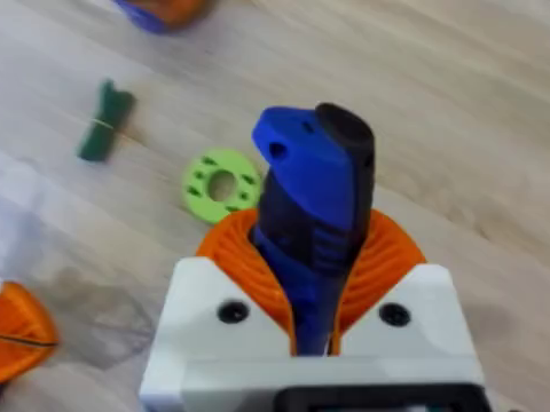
Question: How far apart are the point at (x=261, y=166) and the point at (x=434, y=71) in real space, point to point?
A: 14.2 centimetres
B: 24.5 centimetres
Answer: B

Question: What's the distance between the point at (x=251, y=116) and the point at (x=536, y=262)?
A: 20.9 centimetres
B: 11.8 centimetres
C: 37.1 centimetres
D: 65.7 centimetres
Answer: C

Question: Measure the point at (x=433, y=191) to the point at (x=452, y=57), straight line.
A: 182.5 centimetres
B: 38.4 centimetres
C: 17.6 centimetres
D: 83.7 centimetres
Answer: C

Question: Give me the depth of the point at (x=434, y=71).
A: 90.4 centimetres
B: 50.6 centimetres
C: 161.3 centimetres
Answer: B

Question: Estimate the camera's range to the point at (x=433, y=191).
A: 24.6 centimetres
B: 47.6 centimetres
C: 92.0 centimetres
Answer: B

Question: the depth at the point at (x=251, y=116)?
A: 24.6 centimetres
B: 52.4 centimetres
Answer: B

Question: Depth reading at the point at (x=103, y=299)?
A: 9.8 centimetres
B: 29.1 centimetres
C: 49.9 centimetres
D: 16.9 centimetres
Answer: C

